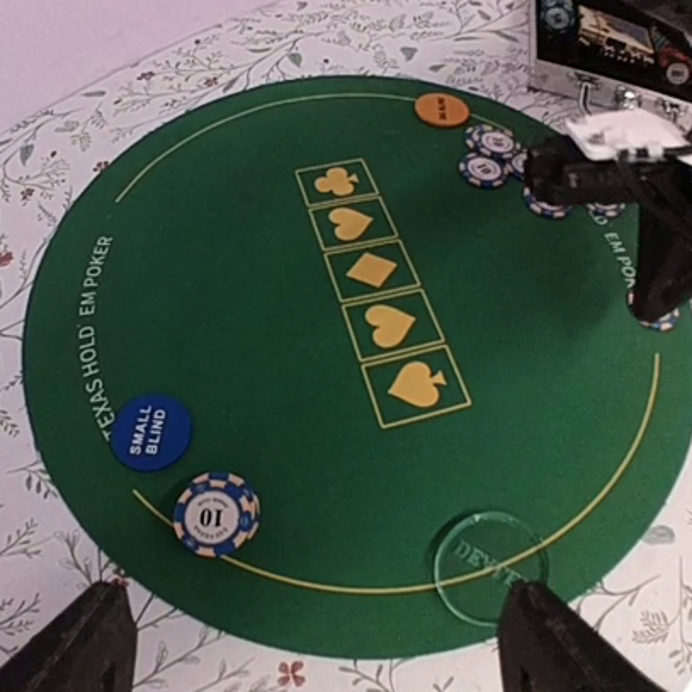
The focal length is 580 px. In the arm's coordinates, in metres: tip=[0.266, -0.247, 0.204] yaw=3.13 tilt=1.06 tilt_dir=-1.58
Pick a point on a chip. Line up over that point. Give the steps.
Chip: pixel (216, 512)
Spot straight below the gripper: (319, 654)
Gap right in the image ≈ -0.052 m
Gap up in the image ≈ 0.069 m
Image right, in the arm's axes = (cos(yaw), sin(yaw)) = (cos(3.13), sin(3.13)) = (-1.000, 0.012)
Image up, in the arm's axes = (-sin(yaw), cos(yaw)) = (-0.012, -1.000)
Move = gap right · image right + gap up · image up = -0.052 · (-1.000, 0.012) + 0.069 · (-0.012, -1.000) = (0.051, -0.070) m
Target = tip + move = (0.266, -0.247) + (0.051, -0.070) = (0.317, -0.317) m
Distance to move = √(0.051² + (-0.070)²) = 0.087 m
Lined up before the move (within 0.02 m)? 0.087 ≥ 0.02, so no
